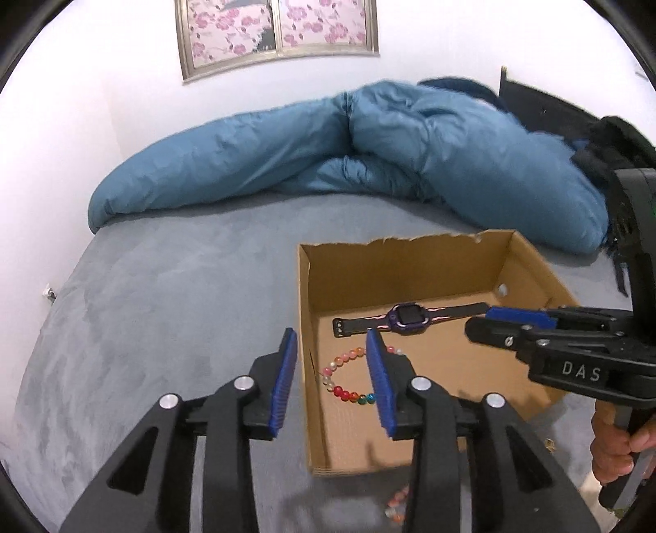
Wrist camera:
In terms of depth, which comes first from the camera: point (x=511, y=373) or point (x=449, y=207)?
point (x=511, y=373)
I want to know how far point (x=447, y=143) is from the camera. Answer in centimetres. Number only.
37.7
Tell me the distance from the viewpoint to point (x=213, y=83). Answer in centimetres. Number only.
120.7
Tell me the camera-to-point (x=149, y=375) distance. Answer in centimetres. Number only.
25.2
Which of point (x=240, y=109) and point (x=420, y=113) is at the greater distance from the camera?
point (x=240, y=109)
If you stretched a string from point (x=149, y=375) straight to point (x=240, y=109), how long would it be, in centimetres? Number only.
175.1
